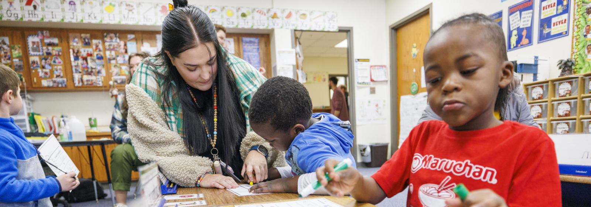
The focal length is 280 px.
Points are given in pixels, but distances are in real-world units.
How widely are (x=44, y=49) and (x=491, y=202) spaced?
438 cm

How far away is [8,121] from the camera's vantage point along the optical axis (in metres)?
1.09

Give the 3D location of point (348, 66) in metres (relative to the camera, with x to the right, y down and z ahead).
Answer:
(0.74, -0.50, 3.87)

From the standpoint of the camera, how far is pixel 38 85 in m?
3.30

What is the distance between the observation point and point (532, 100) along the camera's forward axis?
6.47 ft

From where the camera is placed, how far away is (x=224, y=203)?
2.09 ft

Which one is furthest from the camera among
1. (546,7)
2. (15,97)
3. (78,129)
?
(78,129)

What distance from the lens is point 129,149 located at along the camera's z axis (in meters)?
1.86

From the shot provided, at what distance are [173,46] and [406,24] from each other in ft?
11.1

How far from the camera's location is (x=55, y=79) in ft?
10.9

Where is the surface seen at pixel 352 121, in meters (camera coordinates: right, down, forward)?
(0.80, 0.26, 3.90)

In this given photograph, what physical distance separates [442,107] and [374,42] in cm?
364

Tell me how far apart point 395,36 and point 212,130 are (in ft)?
11.2

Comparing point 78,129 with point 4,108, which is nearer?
point 4,108

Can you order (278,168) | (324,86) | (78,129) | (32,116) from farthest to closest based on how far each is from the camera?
1. (324,86)
2. (32,116)
3. (78,129)
4. (278,168)

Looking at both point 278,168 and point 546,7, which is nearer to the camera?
point 278,168

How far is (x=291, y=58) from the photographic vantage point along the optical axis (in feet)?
11.8

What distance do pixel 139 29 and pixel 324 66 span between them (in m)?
5.27

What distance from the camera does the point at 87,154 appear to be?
10.7 feet

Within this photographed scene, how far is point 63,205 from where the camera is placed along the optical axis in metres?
2.59

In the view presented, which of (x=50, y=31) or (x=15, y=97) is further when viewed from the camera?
(x=50, y=31)

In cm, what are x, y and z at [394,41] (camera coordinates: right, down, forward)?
(135, -84, 383)

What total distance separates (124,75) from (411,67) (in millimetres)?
3608
